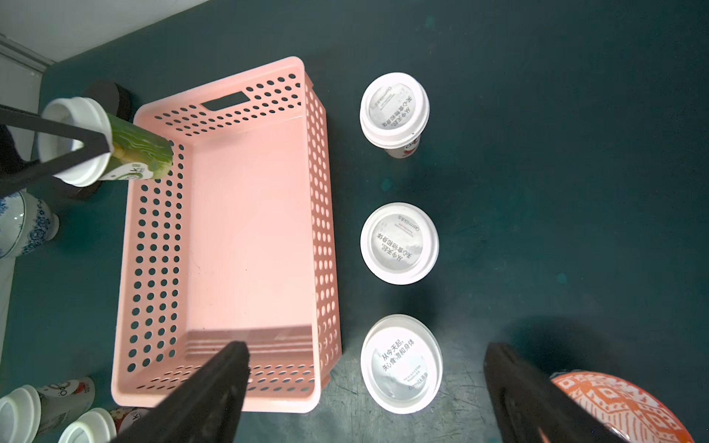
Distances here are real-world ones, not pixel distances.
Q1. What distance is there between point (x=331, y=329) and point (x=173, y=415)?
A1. about 23 centimetres

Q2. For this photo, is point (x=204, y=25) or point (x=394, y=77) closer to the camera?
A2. point (x=394, y=77)

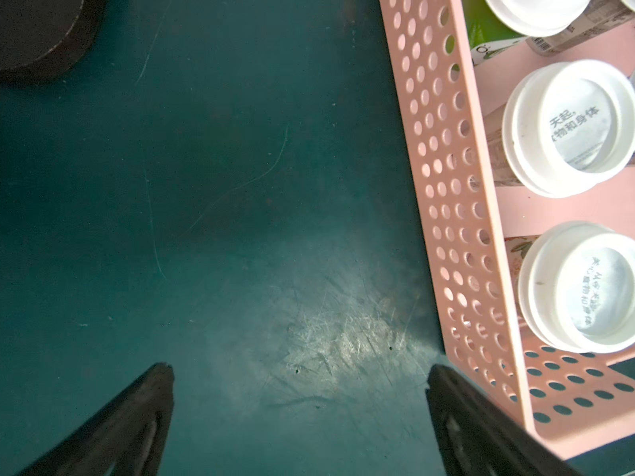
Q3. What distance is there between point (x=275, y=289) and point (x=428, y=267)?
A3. about 13 centimetres

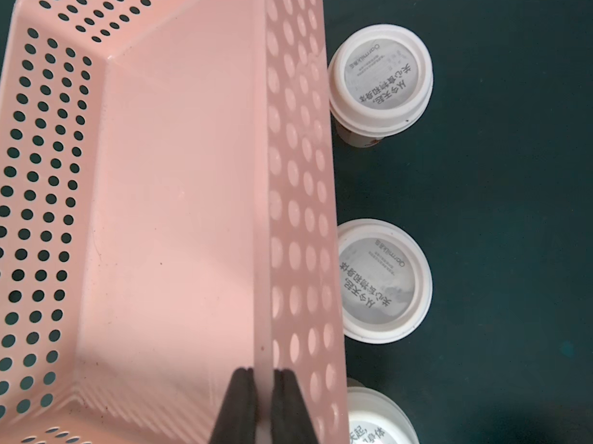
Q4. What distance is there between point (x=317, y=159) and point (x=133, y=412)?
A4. about 20 centimetres

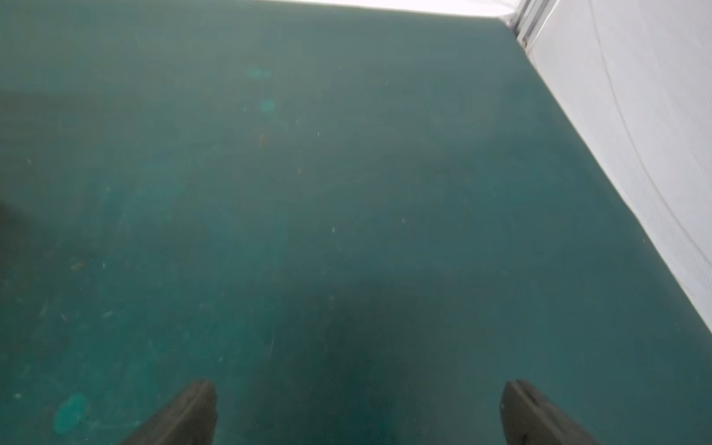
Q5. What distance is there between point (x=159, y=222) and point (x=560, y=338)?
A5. about 27 centimetres

